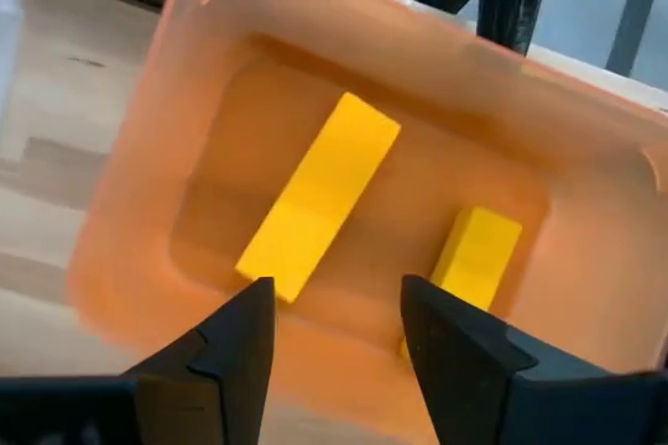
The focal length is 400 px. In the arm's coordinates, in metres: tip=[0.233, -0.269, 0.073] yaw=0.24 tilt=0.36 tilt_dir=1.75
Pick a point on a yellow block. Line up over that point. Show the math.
Yellow block: at (301, 226)
Going straight down, the gripper lands at: (322, 262)
Gap right in the image ≈ -0.010 m
Gap up in the image ≈ 0.017 m
Image right, in the arm's axes = (cos(yaw), sin(yaw)) = (cos(0.24), sin(0.24)) = (0.971, 0.238)
Image up, in the arm's axes = (-sin(yaw), cos(yaw)) = (-0.238, 0.971)
Move = gap right × image right + gap up × image up = -0.010 × (0.971, 0.238) + 0.017 × (-0.238, 0.971) = (-0.014, 0.014) m
Goal = tip + move = (0.233, -0.269) + (-0.014, 0.014) = (0.219, -0.255) m
Length of the move = √((-0.014)² + 0.014²) = 0.01980 m
Already lined up (within 0.02 m)? 0.01980 < 0.02, so yes
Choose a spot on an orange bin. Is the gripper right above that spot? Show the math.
Orange bin: at (521, 144)
Going straight down, the gripper lands at: (322, 262)
Gap right in the image ≈ 0.092 m
Gap up in the image ≈ 0.056 m
Image right, in the arm's axes = (cos(yaw), sin(yaw)) = (cos(0.24), sin(0.24)) = (0.971, 0.238)
Image up, in the arm's axes = (-sin(yaw), cos(yaw)) = (-0.238, 0.971)
Move = gap right × image right + gap up × image up = 0.092 × (0.971, 0.238) + 0.056 × (-0.238, 0.971) = (0.076, 0.076) m
Goal = tip + move = (0.233, -0.269) + (0.076, 0.076) = (0.309, -0.193) m
Length of the move = √(0.076² + 0.076²) = 0.107 m
Lined up (within 0.02 m)? 0.107 ≥ 0.02, so no
